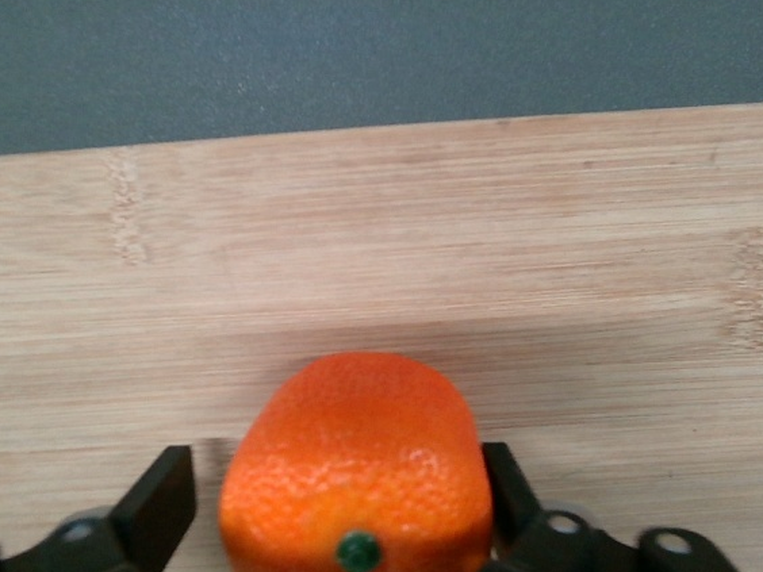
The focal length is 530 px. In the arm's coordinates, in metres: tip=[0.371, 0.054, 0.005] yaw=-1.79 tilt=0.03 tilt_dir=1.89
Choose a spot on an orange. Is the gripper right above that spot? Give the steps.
Orange: pixel (357, 494)
Where the gripper would land: (339, 480)
Offset right in the picture ~ 0.010 m
Offset up in the picture ~ 0.025 m (as if seen from straight overhead; perspective puts the point's pixel below the landing spot)
Picture right, in the arm's axes = (cos(yaw), sin(yaw)) = (cos(-1.79), sin(-1.79)) = (-0.217, -0.976)
Picture up, in the arm's axes = (-sin(yaw), cos(yaw)) = (0.976, -0.217)
Move = offset right * picture right + offset up * picture up = 0.010 * (-0.217, -0.976) + 0.025 * (0.976, -0.217) = (0.022, -0.015) m
New position = tip + move = (0.371, 0.054) + (0.022, -0.015) = (0.393, 0.039) m
Length of the move = sqrt(0.022**2 + (-0.015)**2) = 0.027 m
Lined up (within 0.02 m)? 0.027 >= 0.02, so no
